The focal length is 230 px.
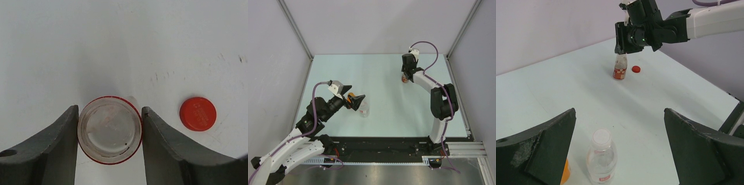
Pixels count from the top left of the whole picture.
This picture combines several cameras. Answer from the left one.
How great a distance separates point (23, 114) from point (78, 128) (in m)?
0.165

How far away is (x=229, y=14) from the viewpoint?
0.289 m

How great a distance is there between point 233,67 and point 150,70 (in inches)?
3.97

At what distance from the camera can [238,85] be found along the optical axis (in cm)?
27.8

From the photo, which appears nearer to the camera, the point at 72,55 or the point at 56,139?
the point at 56,139

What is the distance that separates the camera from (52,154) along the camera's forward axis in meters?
0.079

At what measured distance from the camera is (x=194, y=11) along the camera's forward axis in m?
0.287

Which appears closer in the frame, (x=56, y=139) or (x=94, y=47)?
(x=56, y=139)

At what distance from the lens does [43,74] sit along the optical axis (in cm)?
27.1

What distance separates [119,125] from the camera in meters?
0.129

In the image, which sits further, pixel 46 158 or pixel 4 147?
pixel 4 147

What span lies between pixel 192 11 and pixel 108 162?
0.763 feet

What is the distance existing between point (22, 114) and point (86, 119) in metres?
0.168

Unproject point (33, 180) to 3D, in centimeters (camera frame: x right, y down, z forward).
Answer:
(-2.5, 2.4, 6.2)

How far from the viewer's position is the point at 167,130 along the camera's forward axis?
103 millimetres

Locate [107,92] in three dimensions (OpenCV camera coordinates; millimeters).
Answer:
(-20, 0, 271)

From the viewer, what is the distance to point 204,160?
6.6cm
